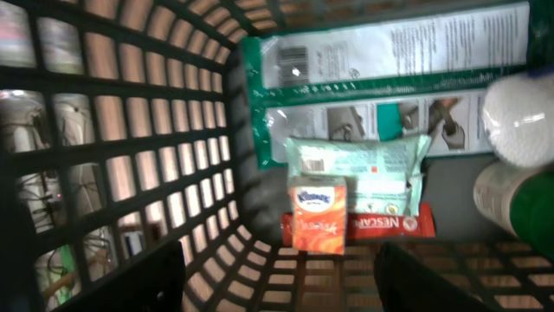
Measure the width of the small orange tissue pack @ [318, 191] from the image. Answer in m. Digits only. 0.049
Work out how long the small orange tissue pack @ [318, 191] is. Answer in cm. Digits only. 7.4
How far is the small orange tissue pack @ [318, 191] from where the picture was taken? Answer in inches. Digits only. 10.1
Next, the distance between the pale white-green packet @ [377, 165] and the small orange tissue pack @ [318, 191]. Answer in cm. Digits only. 6.3
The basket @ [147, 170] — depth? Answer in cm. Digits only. 18.8
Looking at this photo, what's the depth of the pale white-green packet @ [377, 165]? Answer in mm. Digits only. 265
